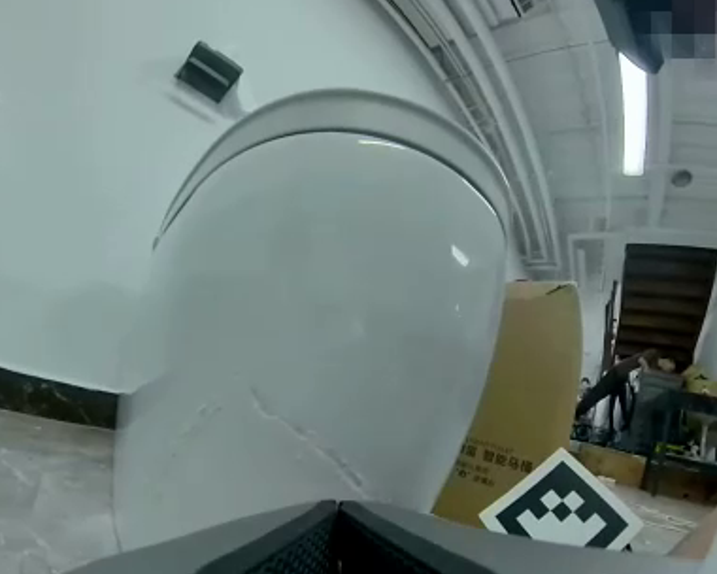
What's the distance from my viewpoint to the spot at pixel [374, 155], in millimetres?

The spot at pixel [374, 155] is at a depth of 191 mm.

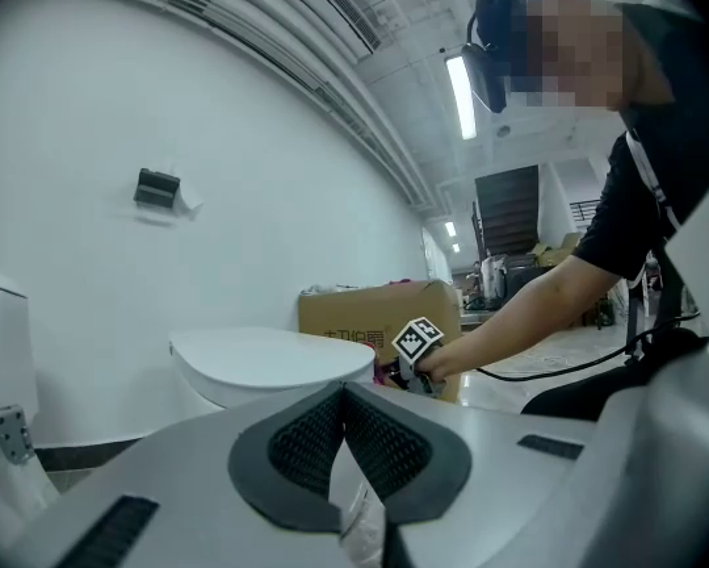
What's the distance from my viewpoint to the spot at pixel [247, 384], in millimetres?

The spot at pixel [247, 384] is at a depth of 210 mm.

